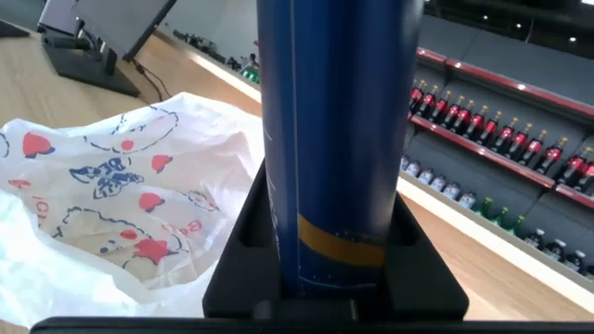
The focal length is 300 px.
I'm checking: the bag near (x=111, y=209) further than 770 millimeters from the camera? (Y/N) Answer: N
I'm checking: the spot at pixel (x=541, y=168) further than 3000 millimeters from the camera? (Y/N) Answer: N
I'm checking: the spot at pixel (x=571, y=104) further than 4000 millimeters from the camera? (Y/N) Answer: N
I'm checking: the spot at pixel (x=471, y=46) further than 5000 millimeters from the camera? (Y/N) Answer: N
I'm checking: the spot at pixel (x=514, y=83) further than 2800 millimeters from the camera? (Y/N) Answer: N
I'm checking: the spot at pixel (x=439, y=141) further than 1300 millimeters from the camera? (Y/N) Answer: Y
